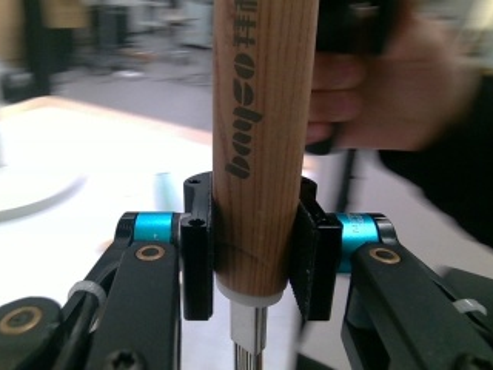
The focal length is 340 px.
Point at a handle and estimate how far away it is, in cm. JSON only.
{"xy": [265, 154], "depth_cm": 7.8}
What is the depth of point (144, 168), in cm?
46.6
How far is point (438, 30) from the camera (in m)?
0.159
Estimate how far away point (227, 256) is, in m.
0.090
